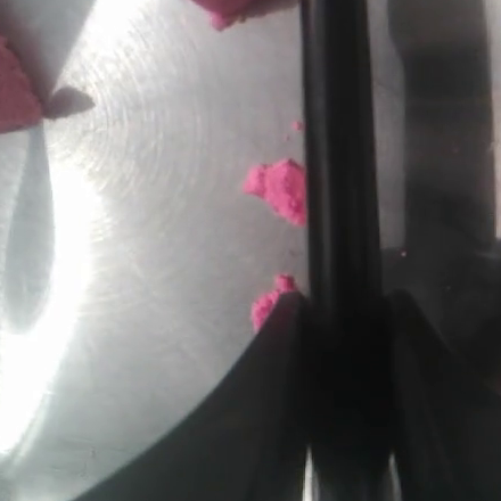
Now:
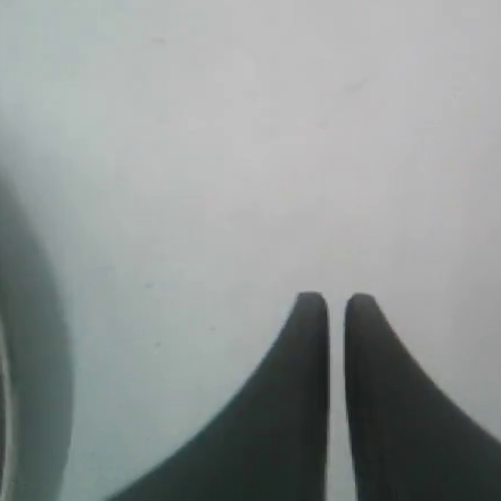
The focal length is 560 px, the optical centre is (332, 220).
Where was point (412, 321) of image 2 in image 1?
out of view
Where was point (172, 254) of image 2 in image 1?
out of view
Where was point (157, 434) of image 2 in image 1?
out of view
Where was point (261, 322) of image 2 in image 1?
out of view
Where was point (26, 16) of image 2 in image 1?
out of view
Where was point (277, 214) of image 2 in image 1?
out of view
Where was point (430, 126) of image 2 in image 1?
out of view
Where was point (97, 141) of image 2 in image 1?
out of view
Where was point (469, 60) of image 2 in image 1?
out of view
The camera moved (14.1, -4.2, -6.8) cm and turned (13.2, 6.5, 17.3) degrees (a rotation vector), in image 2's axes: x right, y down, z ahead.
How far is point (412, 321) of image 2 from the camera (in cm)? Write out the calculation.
Match in image 1: out of view, so can't triangulate
Depth ≈ 20.3 cm
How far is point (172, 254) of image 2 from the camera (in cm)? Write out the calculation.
Match in image 1: out of view, so can't triangulate
Depth ≈ 20.8 cm
